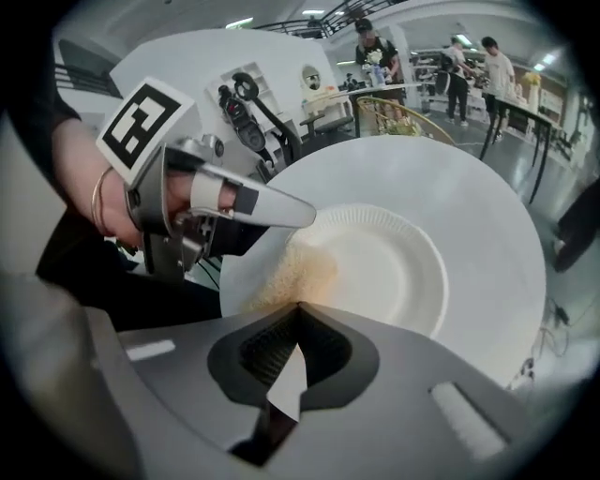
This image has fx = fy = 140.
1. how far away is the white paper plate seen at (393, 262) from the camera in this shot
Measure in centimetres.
13.0 cm.
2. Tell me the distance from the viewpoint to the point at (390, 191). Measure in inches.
7.2 in.
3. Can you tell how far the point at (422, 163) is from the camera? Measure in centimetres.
18.3 cm.
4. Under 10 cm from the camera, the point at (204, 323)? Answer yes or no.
Yes.
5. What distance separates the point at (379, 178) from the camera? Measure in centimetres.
20.5 cm.
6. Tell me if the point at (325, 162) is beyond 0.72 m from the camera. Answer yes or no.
No.
